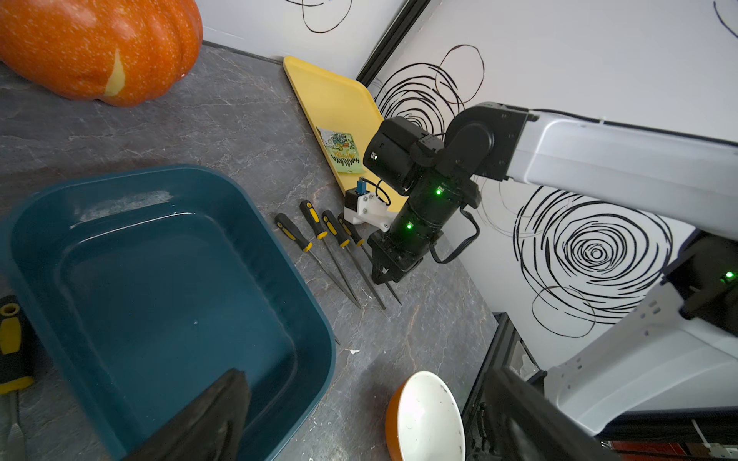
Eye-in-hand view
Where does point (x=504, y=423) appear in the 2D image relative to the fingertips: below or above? Below.
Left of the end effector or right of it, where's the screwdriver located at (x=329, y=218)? Left.
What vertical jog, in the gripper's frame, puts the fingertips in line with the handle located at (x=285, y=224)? 6 cm down.
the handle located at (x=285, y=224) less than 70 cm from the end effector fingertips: Yes.
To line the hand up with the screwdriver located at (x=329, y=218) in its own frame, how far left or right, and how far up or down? 6 cm left / 8 cm down.
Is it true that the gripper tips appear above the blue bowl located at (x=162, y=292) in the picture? No.
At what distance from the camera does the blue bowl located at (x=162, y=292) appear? About 24 cm.
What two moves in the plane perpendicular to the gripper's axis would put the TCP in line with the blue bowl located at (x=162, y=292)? 19 cm left / 7 cm down.
